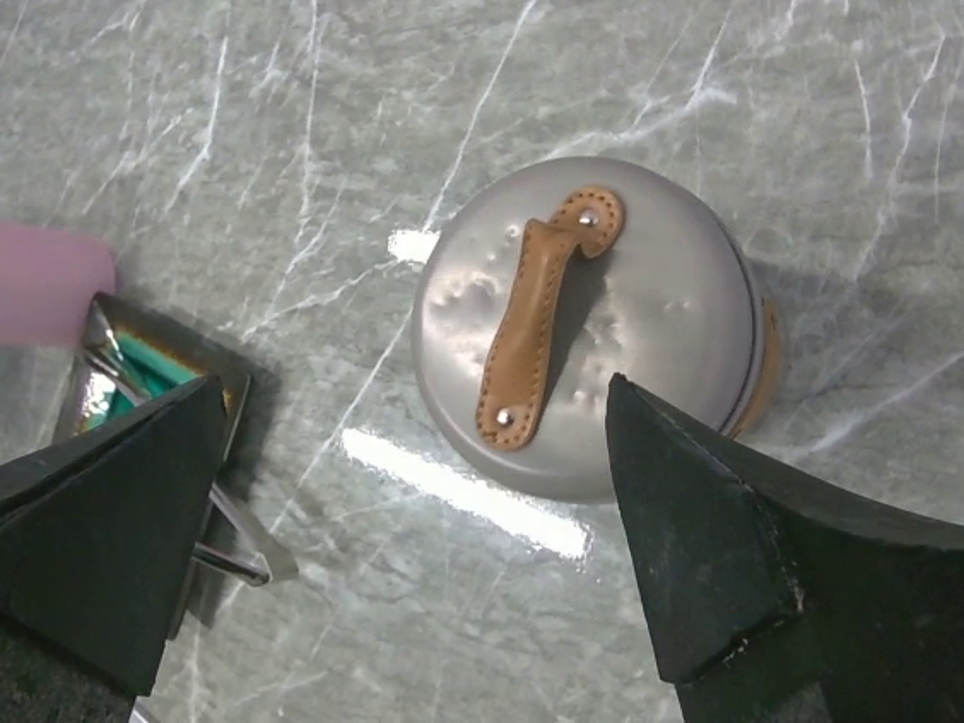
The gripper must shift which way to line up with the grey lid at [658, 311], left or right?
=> Right.
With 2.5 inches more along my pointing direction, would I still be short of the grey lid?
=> No.
